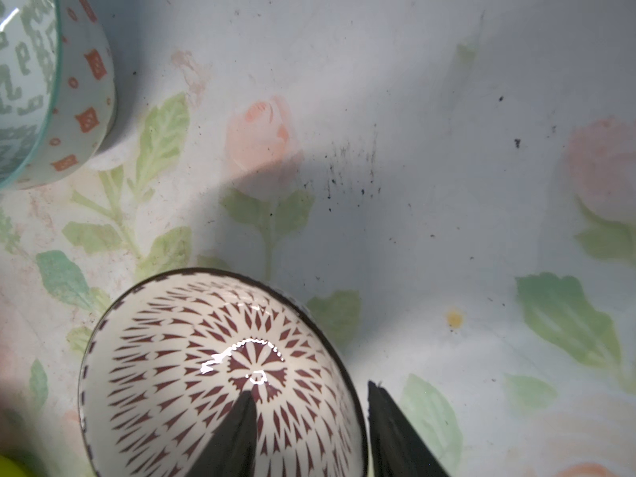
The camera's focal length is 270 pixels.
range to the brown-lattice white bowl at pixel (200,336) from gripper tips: 74 millimetres
